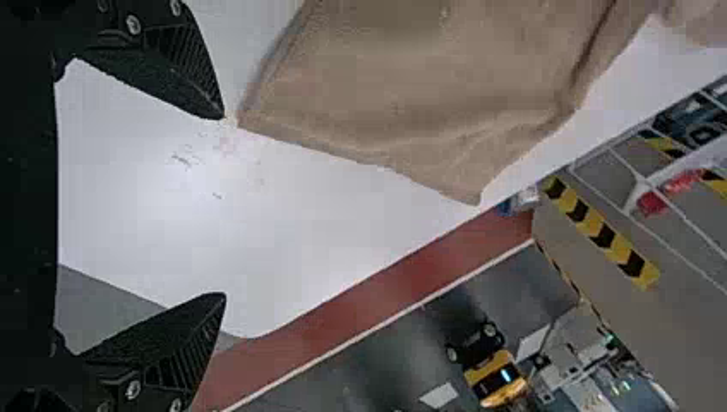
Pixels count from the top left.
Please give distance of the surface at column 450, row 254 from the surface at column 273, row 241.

228 centimetres.

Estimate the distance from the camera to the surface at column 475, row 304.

353 centimetres.

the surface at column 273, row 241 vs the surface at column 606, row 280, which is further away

The surface at column 606, row 280.

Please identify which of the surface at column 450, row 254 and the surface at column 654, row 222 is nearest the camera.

The surface at column 654, row 222.

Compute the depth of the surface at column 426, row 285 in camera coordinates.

277 centimetres.

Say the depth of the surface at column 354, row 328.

281 centimetres.

